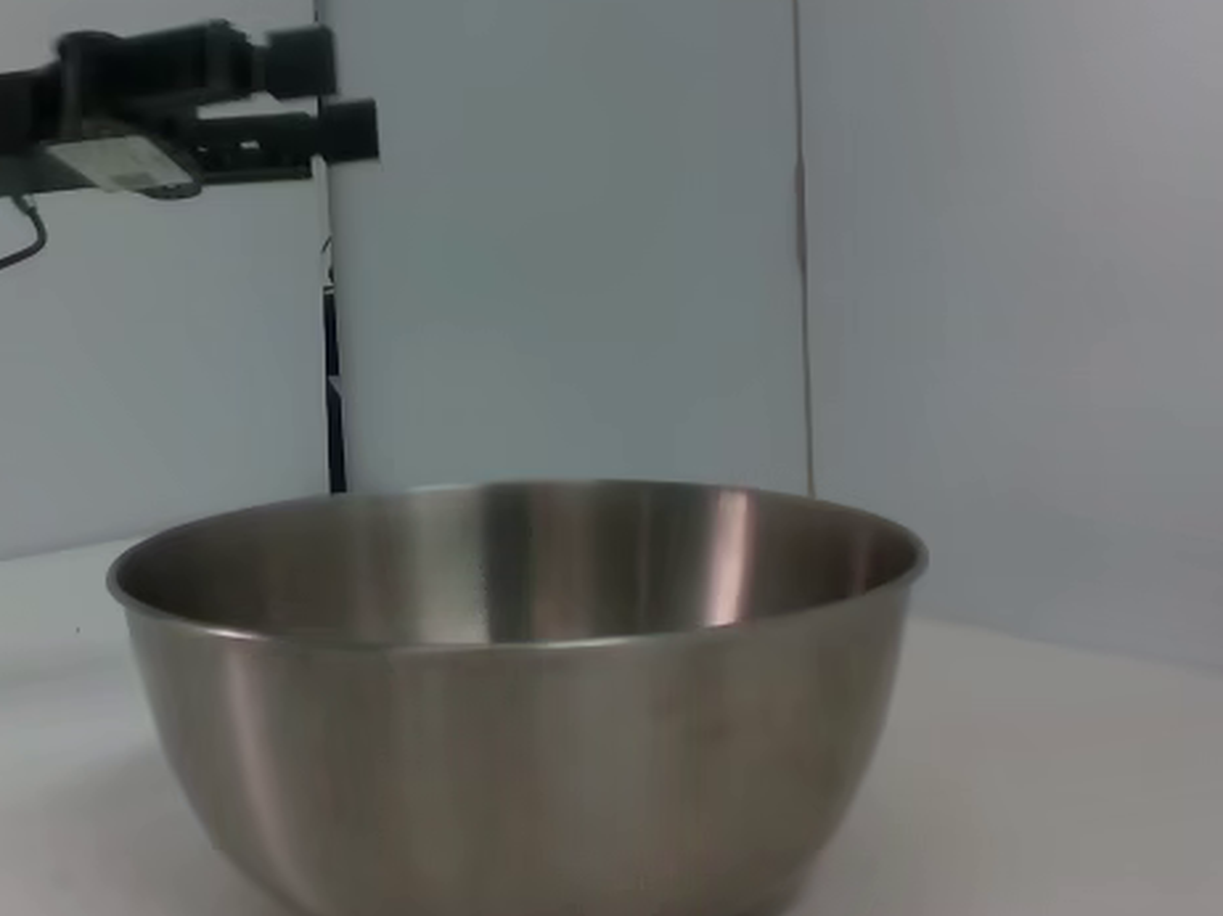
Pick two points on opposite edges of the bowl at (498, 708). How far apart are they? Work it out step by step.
Actual span ≈ 18.0 cm
Edges: (152, 708), (885, 708)
Span in pixels = 885 − 152 = 733 px
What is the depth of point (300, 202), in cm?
106.5
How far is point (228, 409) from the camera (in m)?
1.03
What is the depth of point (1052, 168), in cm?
64.8
